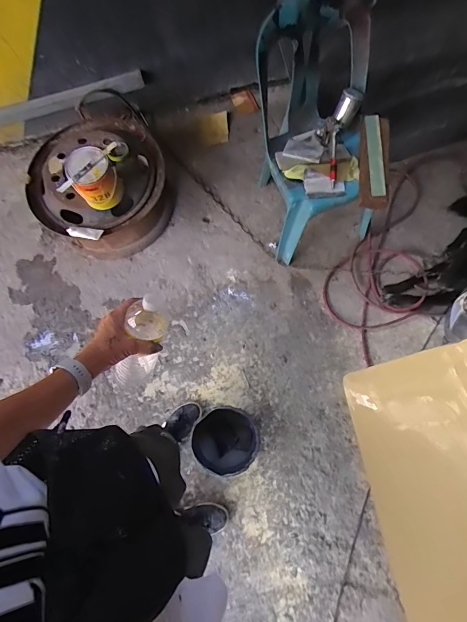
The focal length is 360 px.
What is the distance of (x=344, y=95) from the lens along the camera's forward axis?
1223 mm

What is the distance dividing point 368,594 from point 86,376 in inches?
51.20

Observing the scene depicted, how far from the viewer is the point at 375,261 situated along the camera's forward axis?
61.80 inches

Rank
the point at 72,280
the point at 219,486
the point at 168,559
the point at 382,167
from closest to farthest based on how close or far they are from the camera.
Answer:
the point at 168,559
the point at 382,167
the point at 219,486
the point at 72,280

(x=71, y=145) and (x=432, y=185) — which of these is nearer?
(x=71, y=145)

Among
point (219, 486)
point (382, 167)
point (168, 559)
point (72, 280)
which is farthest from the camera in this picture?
point (72, 280)

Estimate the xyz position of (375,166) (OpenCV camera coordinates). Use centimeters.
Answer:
(47.0, -47.7, 119.4)

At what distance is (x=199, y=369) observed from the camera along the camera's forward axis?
144.7 cm

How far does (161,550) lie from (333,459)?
3.981ft

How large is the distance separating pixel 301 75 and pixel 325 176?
0.357 meters

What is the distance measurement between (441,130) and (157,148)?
123.7cm

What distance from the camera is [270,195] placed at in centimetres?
169.7

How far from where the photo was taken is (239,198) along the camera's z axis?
1641 mm

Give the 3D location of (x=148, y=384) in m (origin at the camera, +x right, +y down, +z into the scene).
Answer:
(-0.336, 0.290, 1.420)

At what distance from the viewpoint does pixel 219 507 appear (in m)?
1.300

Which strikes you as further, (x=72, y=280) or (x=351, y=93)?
(x=72, y=280)

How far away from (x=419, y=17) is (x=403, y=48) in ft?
0.293

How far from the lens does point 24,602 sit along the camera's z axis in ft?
0.679

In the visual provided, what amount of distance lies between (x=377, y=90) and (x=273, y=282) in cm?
83.5

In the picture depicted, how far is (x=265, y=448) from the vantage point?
53.69 inches

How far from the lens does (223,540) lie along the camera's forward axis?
4.236 feet

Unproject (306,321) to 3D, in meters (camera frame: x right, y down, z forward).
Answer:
(0.306, 0.046, 1.521)

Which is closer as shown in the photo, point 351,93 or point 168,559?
point 168,559
